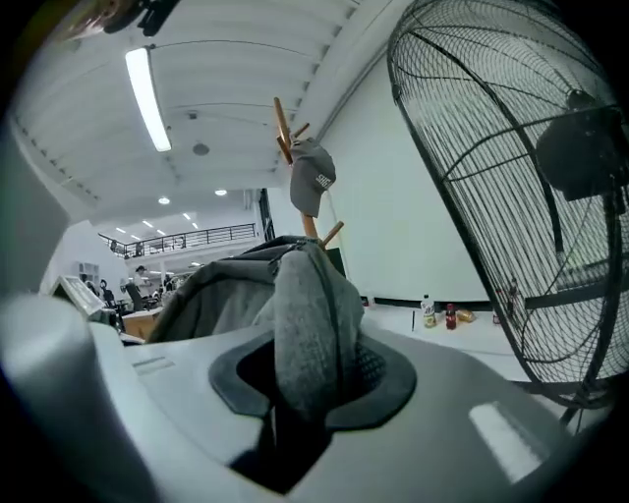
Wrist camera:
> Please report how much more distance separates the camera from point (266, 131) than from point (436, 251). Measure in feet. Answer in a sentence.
The depth gap between point (436, 251) and the farther point (266, 131) is 2.8 ft.
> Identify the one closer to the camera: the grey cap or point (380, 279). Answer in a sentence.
Between point (380, 279) and the grey cap, the nearer to the camera turns out to be the grey cap.
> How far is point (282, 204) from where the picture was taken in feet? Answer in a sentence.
Point (282, 204) has a depth from the camera of 9.0 ft.
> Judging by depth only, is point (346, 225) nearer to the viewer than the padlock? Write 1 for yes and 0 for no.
I can't see the padlock here.
